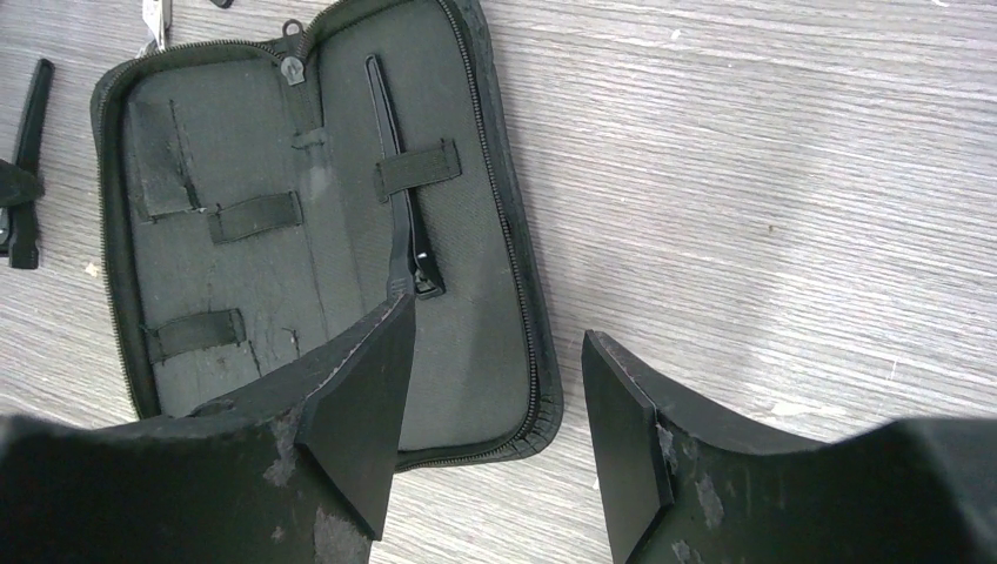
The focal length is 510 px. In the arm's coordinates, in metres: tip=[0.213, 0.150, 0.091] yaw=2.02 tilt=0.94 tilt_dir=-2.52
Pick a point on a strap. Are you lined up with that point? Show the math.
Strap: at (199, 331)
Where the gripper would land, going straight down: (527, 331)
Offset right in the picture ≈ -0.150 m
Offset up in the picture ≈ -0.003 m
Picture right, in the arm's axes = (cos(yaw), sin(yaw)) = (cos(2.02), sin(2.02)) = (-0.434, 0.901)
Picture up, in the arm's axes = (-sin(yaw), cos(yaw)) = (-0.901, -0.434)
Move = offset right × picture right + offset up × picture up = -0.150 × (-0.434, 0.901) + (-0.003) × (-0.901, -0.434) = (0.068, -0.134) m
New position = tip + move = (0.213, 0.150) + (0.068, -0.134) = (0.281, 0.016) m
Distance to move = √(0.068² + (-0.134)²) = 0.150 m
Lined up (within 0.02 m)? 0.150 ≥ 0.02, so no
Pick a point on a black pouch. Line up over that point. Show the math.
Black pouch: at (309, 190)
Where the gripper would land, going straight down: (527, 331)
Offset right in the picture ≈ -0.106 m
Offset up in the picture ≈ 0.065 m
Picture right, in the arm's axes = (cos(yaw), sin(yaw)) = (cos(2.02), sin(2.02)) = (-0.434, 0.901)
Picture up, in the arm's axes = (-sin(yaw), cos(yaw)) = (-0.901, -0.434)
Move = offset right × picture right + offset up × picture up = -0.106 × (-0.434, 0.901) + 0.065 × (-0.901, -0.434) = (-0.013, -0.124) m
New position = tip + move = (0.213, 0.150) + (-0.013, -0.124) = (0.200, 0.026) m
Distance to move = √((-0.013)² + (-0.124)²) = 0.125 m
Lined up to begin with (within 0.02 m)? 0.125 ≥ 0.02, so no
